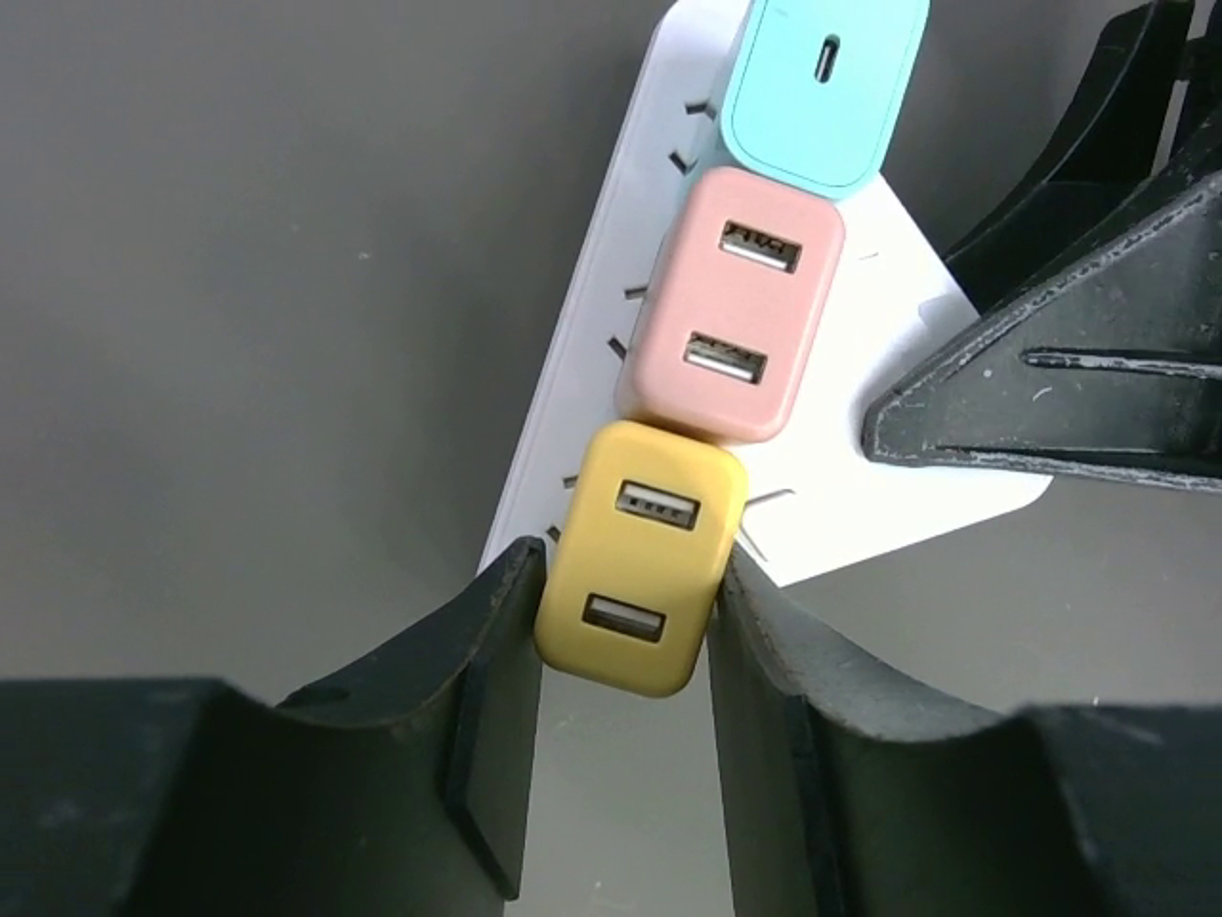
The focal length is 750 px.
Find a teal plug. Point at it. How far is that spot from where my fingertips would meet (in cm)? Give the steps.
Where the fingertips would meet: at (625, 556), depth: about 14.9 cm
Teal plug: at (808, 100), depth: about 12.4 cm
Forward = object depth - fingertip depth = 12.4 - 14.9 = -2.5 cm
Right of the fingertips: about 3.0 cm
Down from the fingertips: about -7.9 cm
Total distance = sqrt(forward^2 + right^2 + down^2) = sqrt((-2.5)^2 + 3.0^2 + (-7.9)^2) = 8.8 cm
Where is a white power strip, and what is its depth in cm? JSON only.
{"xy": [825, 511], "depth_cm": 16.1}
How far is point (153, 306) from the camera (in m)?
0.16
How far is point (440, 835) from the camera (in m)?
0.07
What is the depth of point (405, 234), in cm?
17.4
